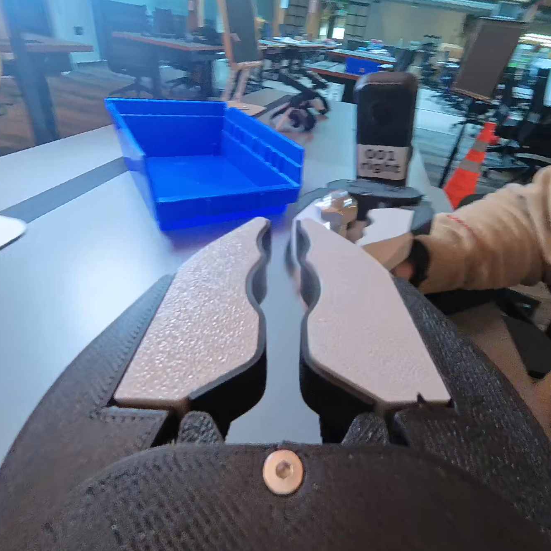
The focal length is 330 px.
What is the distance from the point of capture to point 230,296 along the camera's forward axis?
89 mm

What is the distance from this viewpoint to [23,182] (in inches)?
19.08

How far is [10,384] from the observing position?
25.0cm

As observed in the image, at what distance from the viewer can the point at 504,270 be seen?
1.177 ft

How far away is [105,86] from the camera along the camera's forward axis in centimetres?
427.7

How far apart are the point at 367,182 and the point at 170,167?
17.06 inches

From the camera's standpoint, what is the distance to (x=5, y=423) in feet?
0.76

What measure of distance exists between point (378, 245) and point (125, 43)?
13.210 feet

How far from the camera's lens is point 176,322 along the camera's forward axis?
0.08 metres

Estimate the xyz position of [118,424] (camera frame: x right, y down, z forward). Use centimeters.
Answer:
(-2.8, 2.6, 6.3)

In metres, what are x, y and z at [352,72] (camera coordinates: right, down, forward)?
(0.653, -1.703, 2.606)

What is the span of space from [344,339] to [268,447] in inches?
1.20

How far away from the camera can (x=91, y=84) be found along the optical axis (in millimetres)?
4284

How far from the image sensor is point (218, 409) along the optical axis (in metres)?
0.07

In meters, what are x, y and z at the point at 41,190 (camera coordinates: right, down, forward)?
(-0.329, -0.123, 0.472)
